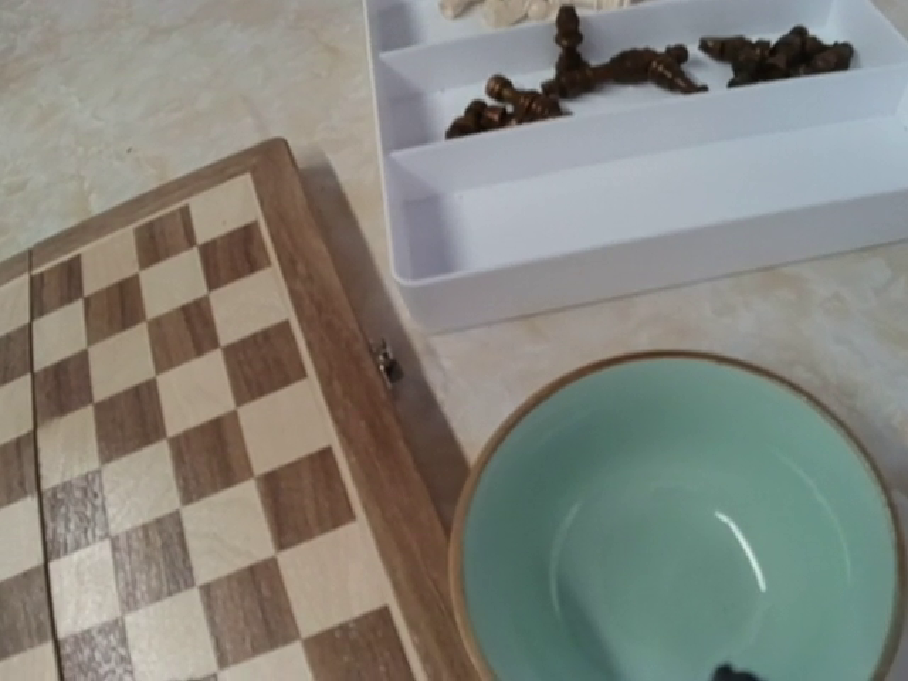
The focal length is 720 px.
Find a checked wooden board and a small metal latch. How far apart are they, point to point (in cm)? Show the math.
Checked wooden board: at (219, 517), depth ≈ 24.4 cm
Small metal latch: at (389, 368), depth ≈ 28.8 cm
Offset in the image plane ≈ 7.6 cm
Depth offset = 28.8 − 24.4 = 4.4 cm
Total distance = √(offset in the image plane² + depth offset²) = √(7.6² + 4.4²) = 8.8 cm
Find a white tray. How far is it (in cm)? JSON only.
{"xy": [654, 187], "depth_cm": 32.6}
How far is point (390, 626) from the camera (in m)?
0.215
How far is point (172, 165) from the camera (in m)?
0.392
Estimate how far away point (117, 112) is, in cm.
43.5
